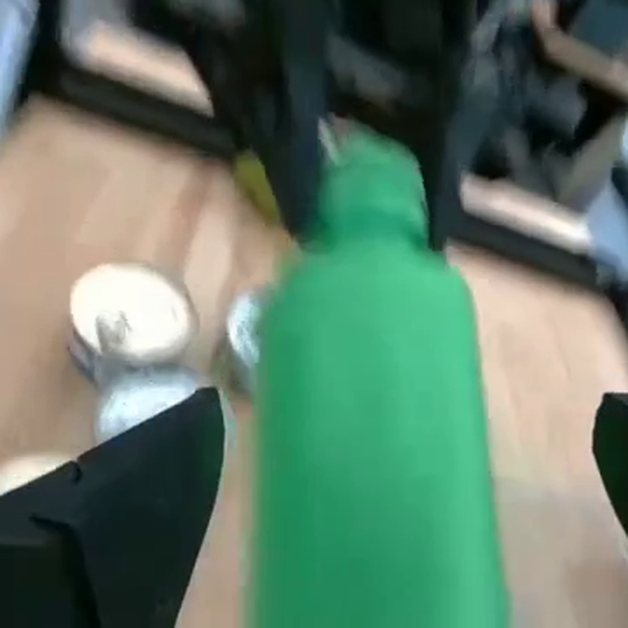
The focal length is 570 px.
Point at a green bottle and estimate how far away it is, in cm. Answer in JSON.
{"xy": [377, 543], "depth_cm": 12.5}
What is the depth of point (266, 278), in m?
0.513
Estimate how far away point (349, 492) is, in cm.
13.0
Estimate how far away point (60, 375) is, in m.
0.377
